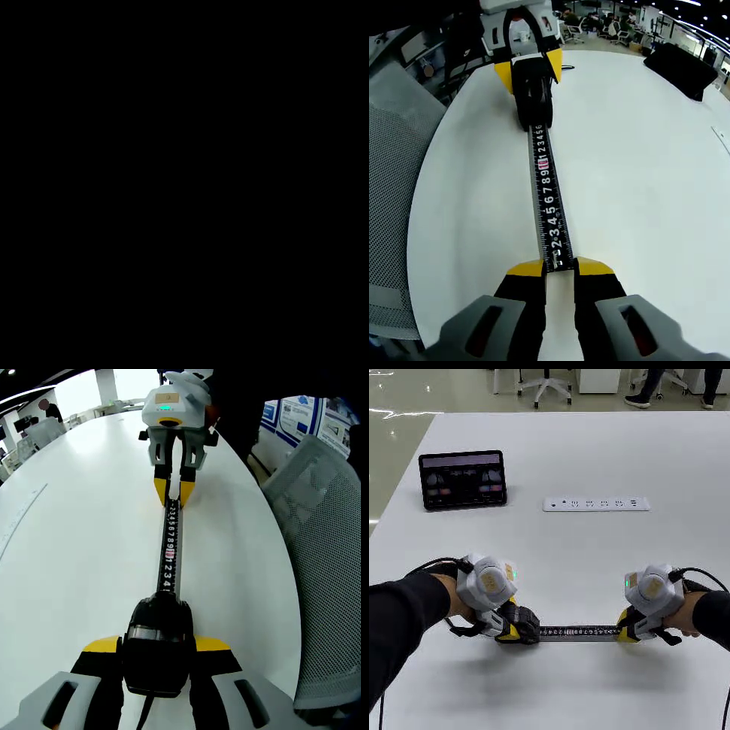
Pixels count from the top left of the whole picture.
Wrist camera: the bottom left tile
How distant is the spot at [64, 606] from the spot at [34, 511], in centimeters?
29.3 centimeters
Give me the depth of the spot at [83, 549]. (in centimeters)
20.8 centimeters
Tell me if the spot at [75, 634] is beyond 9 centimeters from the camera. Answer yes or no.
yes
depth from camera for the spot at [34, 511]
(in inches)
10.5 inches
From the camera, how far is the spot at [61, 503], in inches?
10.8 inches
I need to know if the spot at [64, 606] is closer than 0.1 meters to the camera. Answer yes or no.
no
